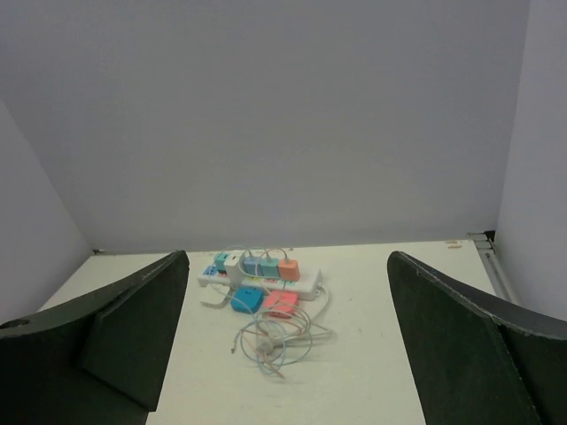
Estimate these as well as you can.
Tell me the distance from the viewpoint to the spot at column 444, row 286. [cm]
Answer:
10.1 centimeters.
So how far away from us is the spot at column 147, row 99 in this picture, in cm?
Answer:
81.0 centimeters.
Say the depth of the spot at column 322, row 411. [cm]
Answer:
55.5 centimeters.
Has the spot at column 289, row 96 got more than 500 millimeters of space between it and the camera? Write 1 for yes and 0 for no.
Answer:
1
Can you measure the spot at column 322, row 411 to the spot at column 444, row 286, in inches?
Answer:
21.2 inches.
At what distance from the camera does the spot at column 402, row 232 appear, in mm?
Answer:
897 millimeters.
